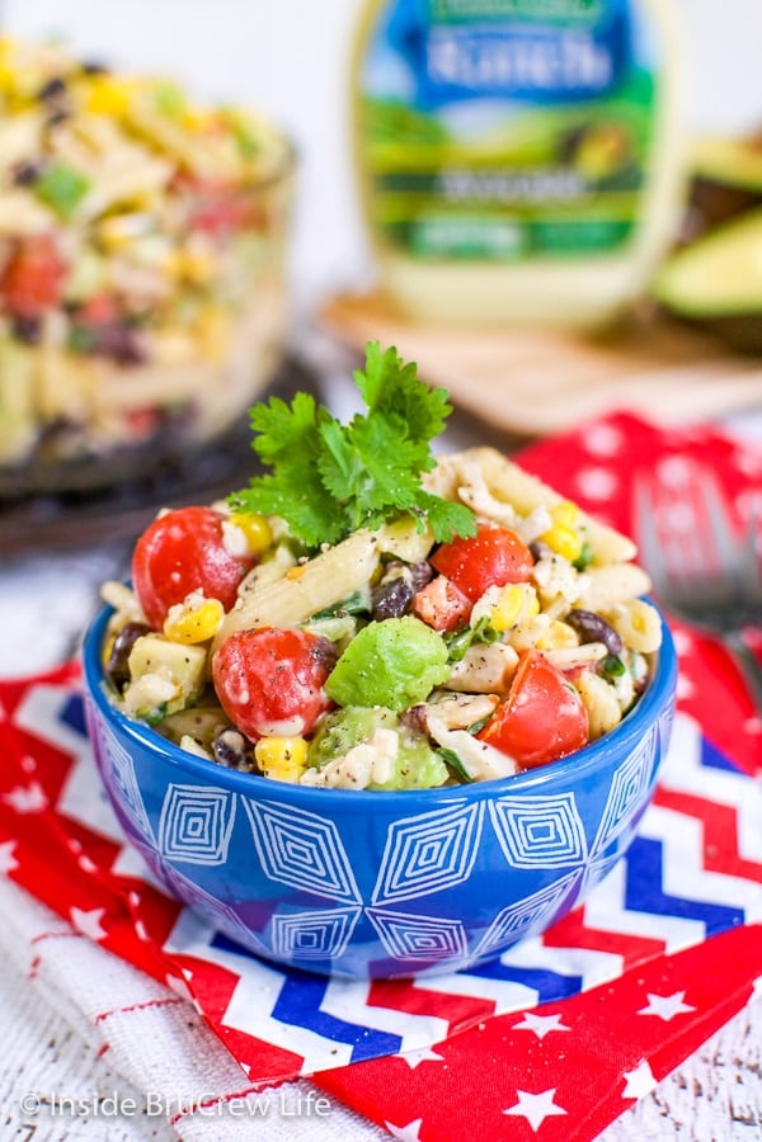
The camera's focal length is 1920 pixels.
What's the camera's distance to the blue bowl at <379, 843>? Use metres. The depth is 0.374 m.
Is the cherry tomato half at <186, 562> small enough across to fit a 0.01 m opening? No
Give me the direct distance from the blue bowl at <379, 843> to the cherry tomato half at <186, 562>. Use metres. I'd say 0.077 m.
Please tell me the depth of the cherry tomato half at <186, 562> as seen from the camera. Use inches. The camera is 16.1 in from the cherry tomato half at <186, 562>.
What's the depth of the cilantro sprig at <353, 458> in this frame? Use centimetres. Roughly 41.1 cm from the viewpoint.
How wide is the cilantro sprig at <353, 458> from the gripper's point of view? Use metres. That'd be about 0.048 m.
